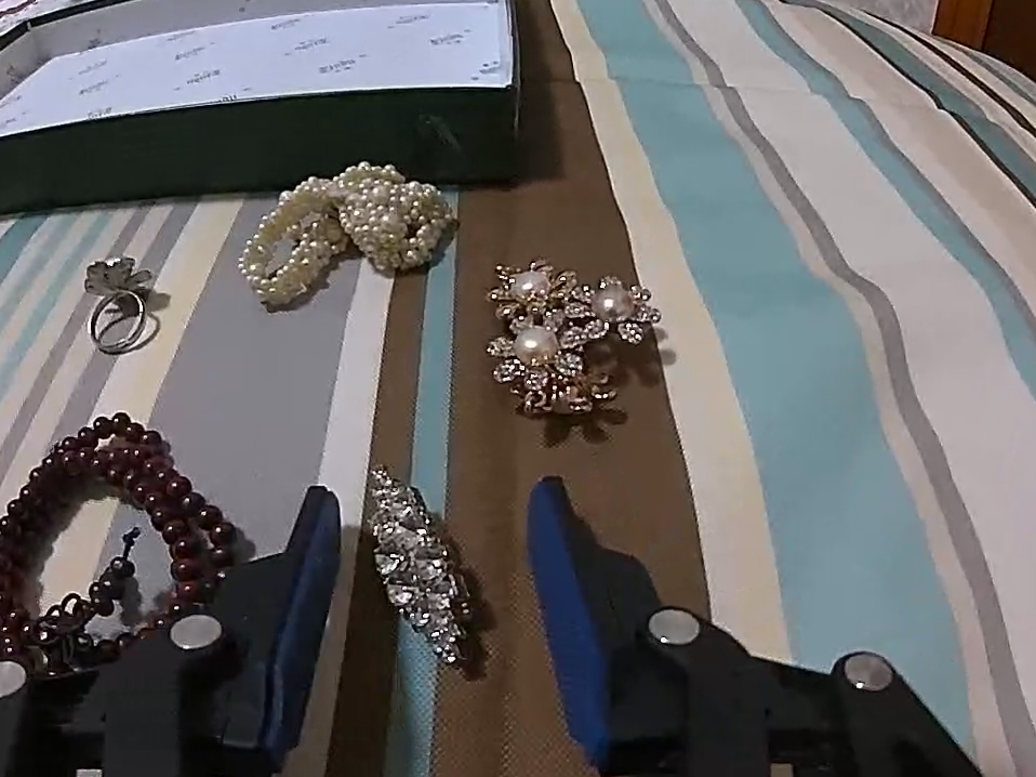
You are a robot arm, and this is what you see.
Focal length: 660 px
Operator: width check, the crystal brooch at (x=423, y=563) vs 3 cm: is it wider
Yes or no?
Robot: No.
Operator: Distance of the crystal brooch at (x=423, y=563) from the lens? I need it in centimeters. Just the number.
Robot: 11.5
